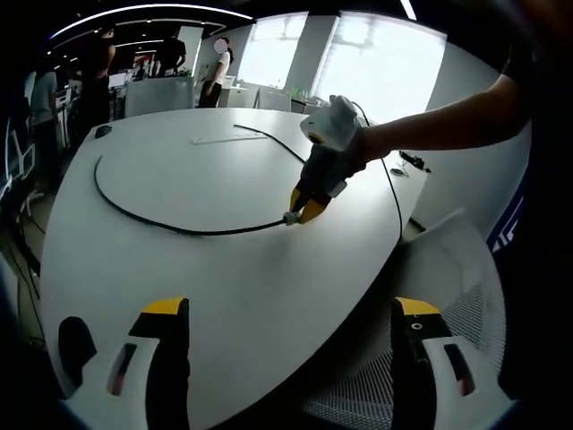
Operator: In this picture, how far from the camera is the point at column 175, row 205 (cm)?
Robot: 28.7 centimeters
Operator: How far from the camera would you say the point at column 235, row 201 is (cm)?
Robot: 34.0 centimeters
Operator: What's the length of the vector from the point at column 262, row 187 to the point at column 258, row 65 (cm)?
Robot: 461.9 centimeters
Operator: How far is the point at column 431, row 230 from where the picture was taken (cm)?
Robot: 35.0 centimeters
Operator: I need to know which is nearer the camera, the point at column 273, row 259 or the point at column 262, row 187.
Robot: The point at column 273, row 259
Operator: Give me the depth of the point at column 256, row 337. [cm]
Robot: 17.4 centimeters
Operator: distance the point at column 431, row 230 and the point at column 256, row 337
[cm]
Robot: 41.8 centimeters
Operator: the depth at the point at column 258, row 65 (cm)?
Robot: 336.8 centimeters
